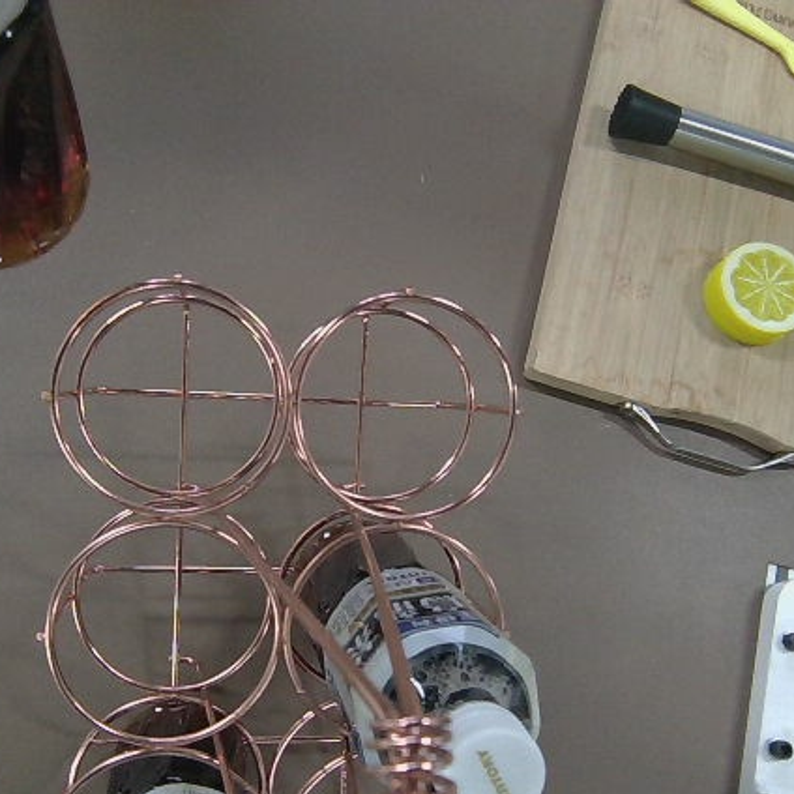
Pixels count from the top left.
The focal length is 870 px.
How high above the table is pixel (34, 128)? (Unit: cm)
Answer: Its height is 31.0 cm.
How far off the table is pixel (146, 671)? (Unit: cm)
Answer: Its height is 0.0 cm.
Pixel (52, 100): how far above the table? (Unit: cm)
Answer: It's 31.2 cm up.
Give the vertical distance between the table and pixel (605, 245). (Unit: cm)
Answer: Its height is 1.5 cm.
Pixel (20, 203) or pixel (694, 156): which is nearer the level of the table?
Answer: It's pixel (694, 156).
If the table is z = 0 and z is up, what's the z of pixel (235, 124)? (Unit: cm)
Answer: Its height is 0.0 cm.
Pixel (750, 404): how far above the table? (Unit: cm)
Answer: Its height is 1.6 cm.
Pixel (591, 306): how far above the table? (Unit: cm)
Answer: It's 1.6 cm up.
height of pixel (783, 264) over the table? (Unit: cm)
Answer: It's 3.7 cm up.
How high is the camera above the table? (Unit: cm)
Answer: The camera is at 47.9 cm.
